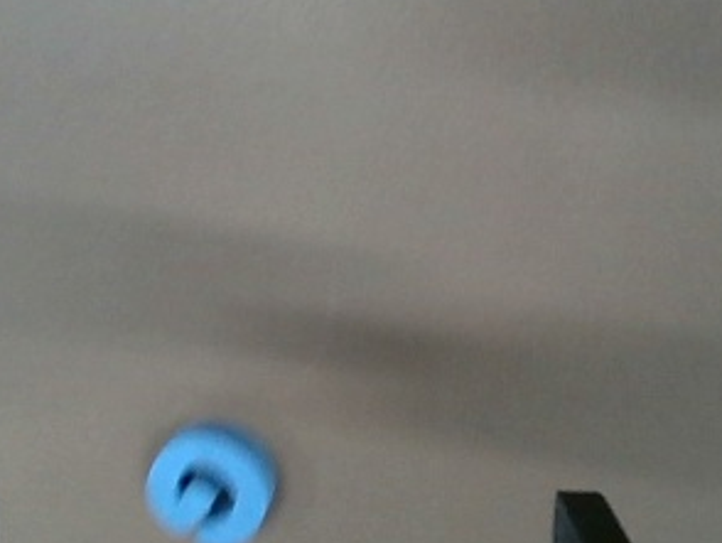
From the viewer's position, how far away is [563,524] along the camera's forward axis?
5.83 inches

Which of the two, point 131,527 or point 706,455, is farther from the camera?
point 131,527

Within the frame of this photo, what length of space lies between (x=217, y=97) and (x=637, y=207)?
0.335ft

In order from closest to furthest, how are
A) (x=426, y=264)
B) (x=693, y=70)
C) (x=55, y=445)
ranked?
(x=693, y=70) < (x=426, y=264) < (x=55, y=445)

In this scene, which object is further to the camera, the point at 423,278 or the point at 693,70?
the point at 423,278

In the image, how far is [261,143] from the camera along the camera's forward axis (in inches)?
9.00

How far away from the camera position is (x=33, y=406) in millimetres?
263

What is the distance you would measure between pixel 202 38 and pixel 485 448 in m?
0.12

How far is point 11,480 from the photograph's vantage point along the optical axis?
273mm

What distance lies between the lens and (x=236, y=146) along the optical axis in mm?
230

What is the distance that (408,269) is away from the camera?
9.21 inches

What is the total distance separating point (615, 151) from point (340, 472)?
0.11 metres

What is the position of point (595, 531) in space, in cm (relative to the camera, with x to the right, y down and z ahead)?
(3.3, 3.6, 13.9)

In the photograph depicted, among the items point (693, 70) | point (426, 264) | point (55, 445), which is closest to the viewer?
point (693, 70)

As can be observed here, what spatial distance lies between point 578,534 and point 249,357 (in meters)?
0.12

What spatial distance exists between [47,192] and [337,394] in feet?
0.30

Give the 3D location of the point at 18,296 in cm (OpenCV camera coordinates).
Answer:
(-9.1, 0.6, 25.2)

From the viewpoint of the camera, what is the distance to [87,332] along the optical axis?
0.25 metres

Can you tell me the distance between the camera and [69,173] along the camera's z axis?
239 millimetres

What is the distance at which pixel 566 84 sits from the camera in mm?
214

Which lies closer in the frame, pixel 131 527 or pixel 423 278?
pixel 423 278

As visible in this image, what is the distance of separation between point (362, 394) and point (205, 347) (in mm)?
42

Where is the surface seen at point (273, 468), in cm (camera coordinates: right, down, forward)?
(-2.3, 5.2, 25.8)
